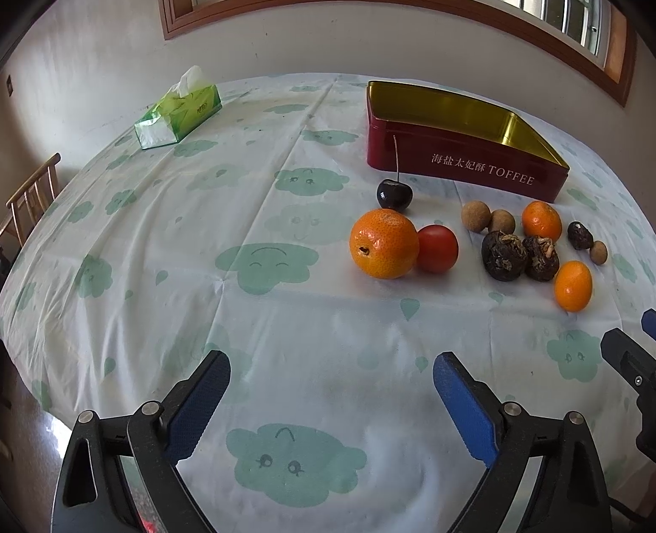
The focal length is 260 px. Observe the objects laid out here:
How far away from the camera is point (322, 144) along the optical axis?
10.55 inches

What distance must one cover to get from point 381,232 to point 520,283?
0.388ft

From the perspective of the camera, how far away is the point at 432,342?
5.27 inches

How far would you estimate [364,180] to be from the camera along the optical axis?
8.85 inches

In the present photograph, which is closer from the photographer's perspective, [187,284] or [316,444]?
[316,444]

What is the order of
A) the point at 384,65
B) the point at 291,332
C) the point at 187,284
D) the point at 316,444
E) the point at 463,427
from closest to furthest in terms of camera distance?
the point at 463,427 → the point at 316,444 → the point at 291,332 → the point at 187,284 → the point at 384,65

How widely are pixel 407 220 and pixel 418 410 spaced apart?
105mm

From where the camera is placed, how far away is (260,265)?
17.1cm

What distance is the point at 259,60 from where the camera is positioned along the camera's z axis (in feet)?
1.912

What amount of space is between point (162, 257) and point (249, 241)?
3.00 inches

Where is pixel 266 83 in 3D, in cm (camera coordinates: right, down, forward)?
(-14.0, -41.4, 47.4)

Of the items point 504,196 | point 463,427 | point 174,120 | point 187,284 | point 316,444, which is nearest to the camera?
point 463,427

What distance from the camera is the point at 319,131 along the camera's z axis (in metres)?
0.292

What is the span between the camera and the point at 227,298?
15.6 cm

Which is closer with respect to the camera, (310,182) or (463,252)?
(463,252)

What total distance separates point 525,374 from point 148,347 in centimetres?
24.0

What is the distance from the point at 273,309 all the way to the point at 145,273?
0.116 meters

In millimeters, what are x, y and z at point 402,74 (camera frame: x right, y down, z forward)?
(201, -534, 558)

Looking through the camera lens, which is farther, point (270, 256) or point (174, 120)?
point (174, 120)

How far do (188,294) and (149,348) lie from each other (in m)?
0.046

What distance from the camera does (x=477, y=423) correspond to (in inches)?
2.47

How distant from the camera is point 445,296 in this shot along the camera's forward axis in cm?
15.2

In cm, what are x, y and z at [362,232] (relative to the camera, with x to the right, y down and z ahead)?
(1.9, -1.9, 14.4)
